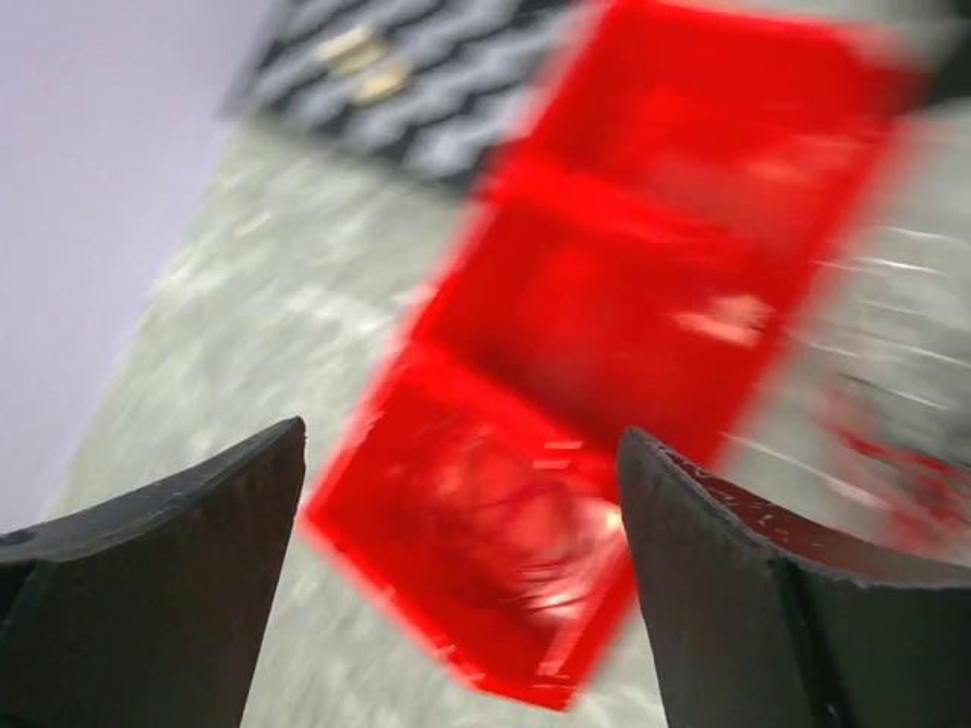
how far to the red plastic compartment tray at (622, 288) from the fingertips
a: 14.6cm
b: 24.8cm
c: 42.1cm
b
